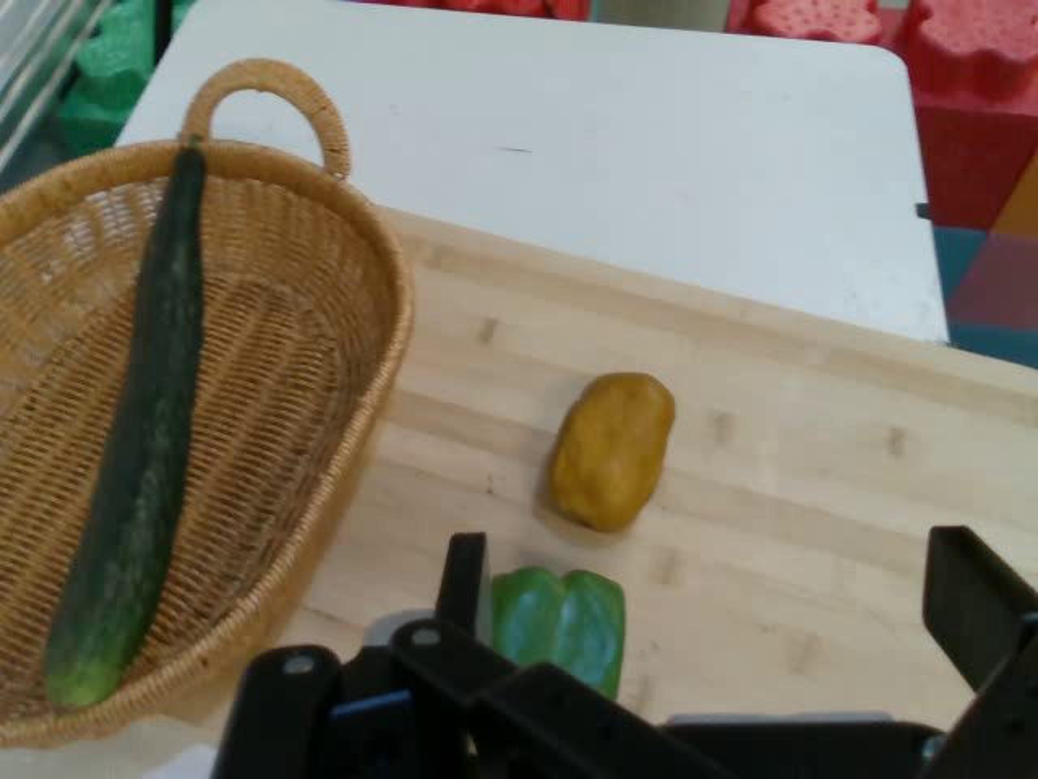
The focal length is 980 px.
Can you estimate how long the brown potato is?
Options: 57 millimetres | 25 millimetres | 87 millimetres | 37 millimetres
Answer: 87 millimetres
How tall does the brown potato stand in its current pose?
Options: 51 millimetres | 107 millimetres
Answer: 51 millimetres
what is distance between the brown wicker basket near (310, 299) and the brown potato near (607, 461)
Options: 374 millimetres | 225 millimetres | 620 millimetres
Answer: 225 millimetres
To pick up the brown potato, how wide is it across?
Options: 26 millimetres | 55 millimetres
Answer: 55 millimetres
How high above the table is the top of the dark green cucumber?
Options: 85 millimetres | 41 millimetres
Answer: 85 millimetres
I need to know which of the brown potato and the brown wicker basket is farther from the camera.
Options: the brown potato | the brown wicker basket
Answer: the brown wicker basket
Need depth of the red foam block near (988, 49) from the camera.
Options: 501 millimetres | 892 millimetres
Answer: 892 millimetres
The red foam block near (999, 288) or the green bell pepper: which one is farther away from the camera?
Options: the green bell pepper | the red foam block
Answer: the red foam block
